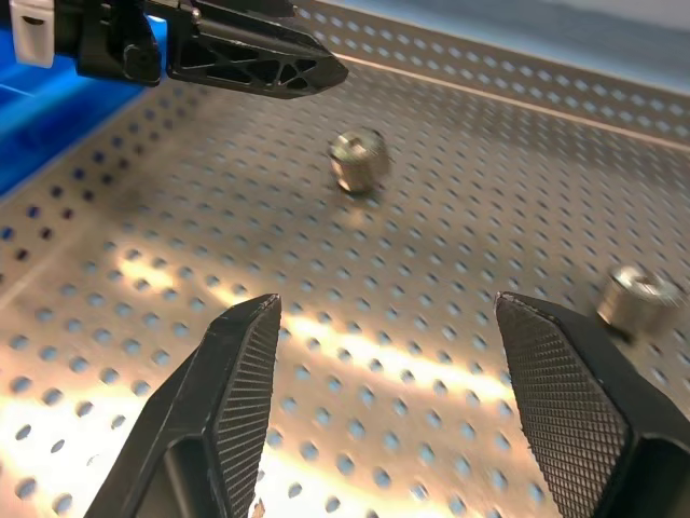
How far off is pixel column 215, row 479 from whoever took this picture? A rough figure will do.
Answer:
0.06 m
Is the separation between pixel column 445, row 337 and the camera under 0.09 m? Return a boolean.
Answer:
false
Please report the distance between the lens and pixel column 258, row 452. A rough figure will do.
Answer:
0.08 m
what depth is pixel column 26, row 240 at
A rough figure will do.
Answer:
0.22 m
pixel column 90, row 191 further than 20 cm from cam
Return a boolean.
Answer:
true
